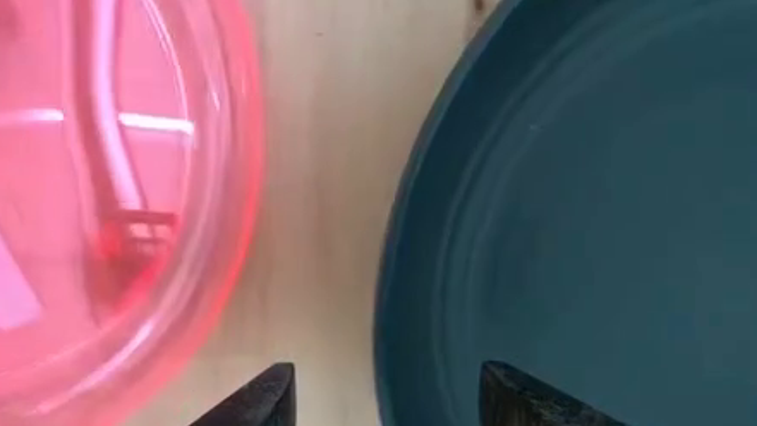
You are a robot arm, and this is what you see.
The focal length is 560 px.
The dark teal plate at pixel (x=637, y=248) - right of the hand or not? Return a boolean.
true

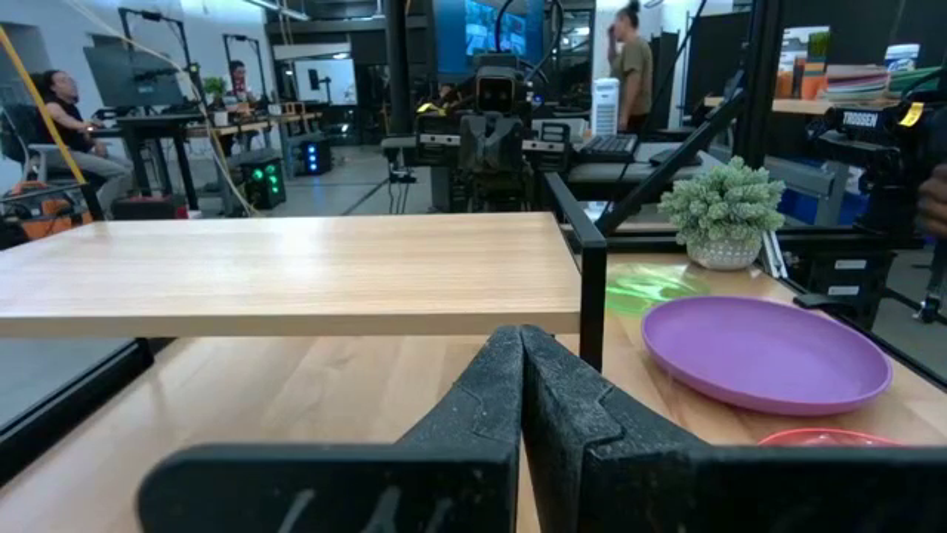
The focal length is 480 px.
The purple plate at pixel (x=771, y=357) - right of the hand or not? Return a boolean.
true

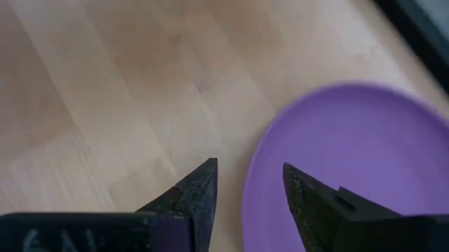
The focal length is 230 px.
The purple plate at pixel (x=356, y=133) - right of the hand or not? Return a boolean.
true

